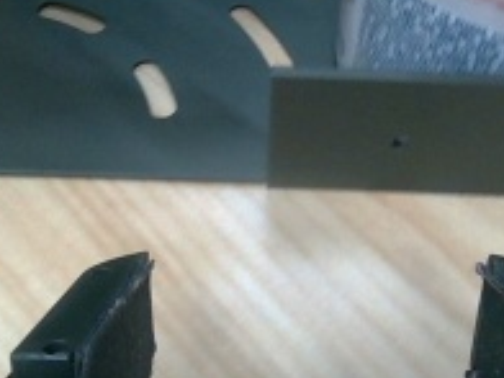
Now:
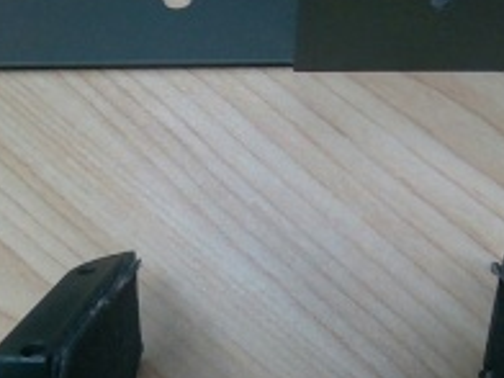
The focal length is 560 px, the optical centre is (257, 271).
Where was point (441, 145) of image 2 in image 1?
[396, 270]
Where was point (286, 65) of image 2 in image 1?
[261, 182]
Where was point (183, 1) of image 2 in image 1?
[169, 109]
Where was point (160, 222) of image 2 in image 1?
hidden
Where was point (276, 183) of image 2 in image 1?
[242, 304]
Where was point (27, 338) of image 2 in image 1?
on the gripper
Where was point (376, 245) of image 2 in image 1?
[329, 371]
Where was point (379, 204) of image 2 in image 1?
[335, 329]
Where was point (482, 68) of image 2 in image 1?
[441, 191]
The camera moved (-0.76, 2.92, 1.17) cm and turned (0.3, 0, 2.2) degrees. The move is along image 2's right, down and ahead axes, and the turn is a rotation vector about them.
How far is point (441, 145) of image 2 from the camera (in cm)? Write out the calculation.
Same point in image 1: (396, 270)
Lens distortion: small
Without the rotation = (396, 270) rotated by (-0.3, 0, -2.2) degrees = (396, 268)
Parallax in y = 268 - 145 = 123 px
Pixels from centre = 268 - 271 = -3 px
Depth = (focal length · move down - pixels from centre · move ahead) / parallax = (560 · 2.92 - (-3) · 1.17) / 123 = (1635.2 - (-3.51)) / 123 = 1638.71 / 123 = 13.3 cm
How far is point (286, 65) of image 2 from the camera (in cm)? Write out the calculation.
Same point in image 1: (261, 182)
Lens distortion: small
Without the rotation = (261, 182) rotated by (-0.3, 0, -2.2) degrees = (258, 185)
Parallax in y = 185 - 65 = 120 px
Pixels from centre = 185 - 271 = -86 px
Depth = (focal length · move down - pixels from centre · move ahead) / parallax = (560 · 2.92 - (-86) · 1.17) / 120 = (1635.2 - (-100.62)) / 120 = 1735.82 / 120 = 14.5 cm
